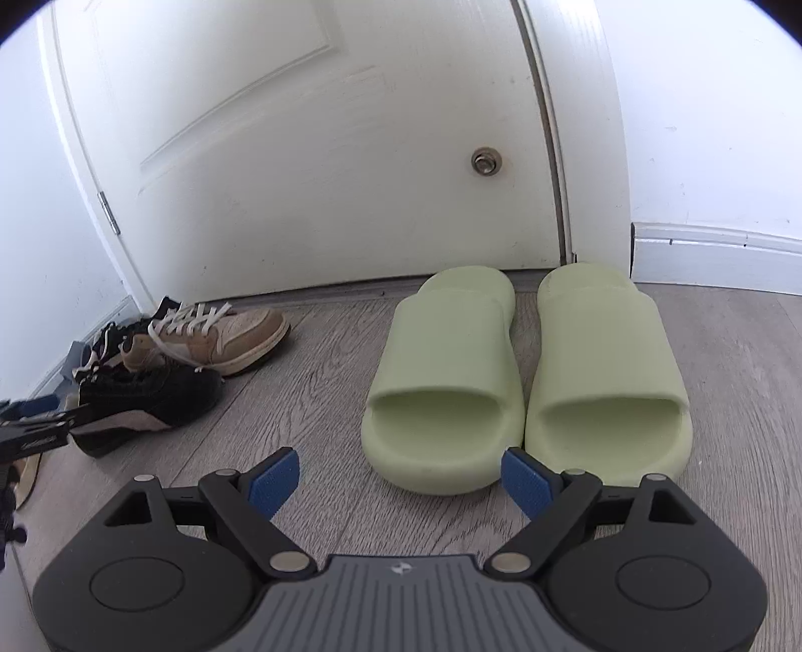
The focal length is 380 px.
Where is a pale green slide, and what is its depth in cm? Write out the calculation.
Location: (444, 413)
Endpoints: (373, 380), (520, 380)
Apparent size = 520 − 373 = 147 px
Physical size ≈ 9.8 cm
Distance from the camera = focal length × physical size ÷ apparent size = 380 × 9.8 ÷ 147 = 25.3 cm
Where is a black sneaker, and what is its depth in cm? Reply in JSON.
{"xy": [126, 403], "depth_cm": 33.0}
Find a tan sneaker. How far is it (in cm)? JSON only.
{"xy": [224, 340], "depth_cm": 39.0}
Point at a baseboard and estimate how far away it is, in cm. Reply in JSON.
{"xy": [680, 254], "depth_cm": 29.7}
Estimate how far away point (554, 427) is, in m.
0.20
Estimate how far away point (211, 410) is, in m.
0.37
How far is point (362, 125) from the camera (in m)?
0.34
